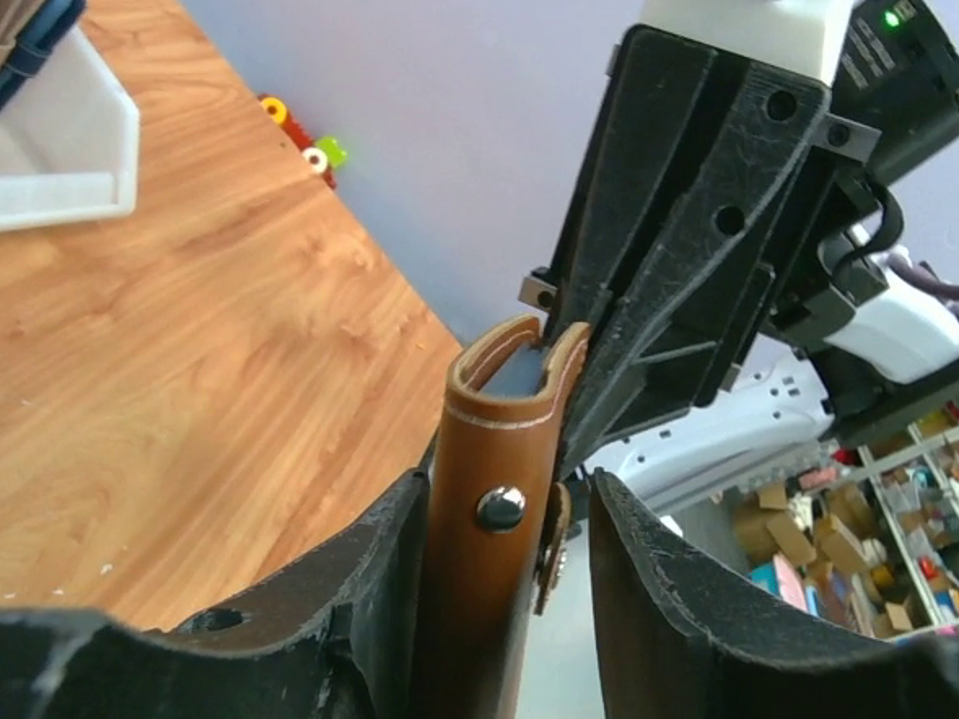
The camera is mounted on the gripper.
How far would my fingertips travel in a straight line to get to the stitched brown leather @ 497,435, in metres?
0.048 m.
